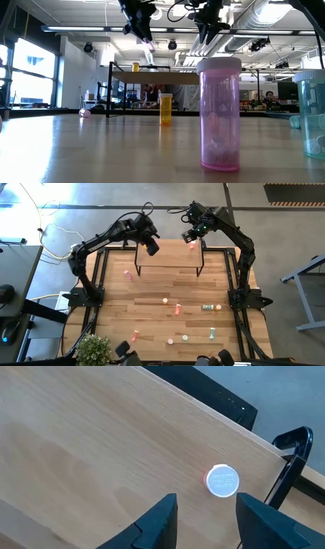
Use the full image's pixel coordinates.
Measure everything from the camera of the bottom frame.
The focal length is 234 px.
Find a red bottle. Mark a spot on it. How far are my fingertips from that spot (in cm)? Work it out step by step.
Where the fingertips would meet: pixel (210, 502), depth ≈ 10.9 cm
Red bottle: pixel (223, 482), depth ≈ 18.8 cm
Ahead = object depth - fingertip depth = 18.8 - 10.9 = 7.9 cm
Right of the fingertips ≈ 1.8 cm
Down from the fingertips ≈ -0.2 cm
Total distance = √(ahead² + right² + down²) = √(7.9² + 1.8² + (-0.2)²) = 8.1 cm
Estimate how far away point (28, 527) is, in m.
0.385
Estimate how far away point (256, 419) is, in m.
1.239
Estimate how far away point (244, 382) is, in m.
1.248
